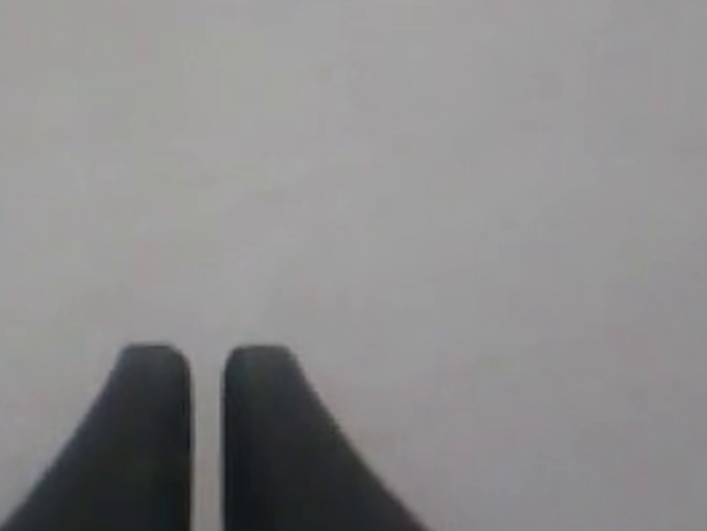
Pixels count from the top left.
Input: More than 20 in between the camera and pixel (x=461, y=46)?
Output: no
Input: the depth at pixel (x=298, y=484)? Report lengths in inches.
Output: about 3.6 in
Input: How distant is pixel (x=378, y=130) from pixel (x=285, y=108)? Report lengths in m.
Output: about 0.013 m
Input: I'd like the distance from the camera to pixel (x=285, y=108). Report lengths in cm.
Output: about 18.2 cm
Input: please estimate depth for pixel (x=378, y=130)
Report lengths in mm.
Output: about 183 mm
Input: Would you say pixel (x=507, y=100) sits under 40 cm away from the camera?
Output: yes
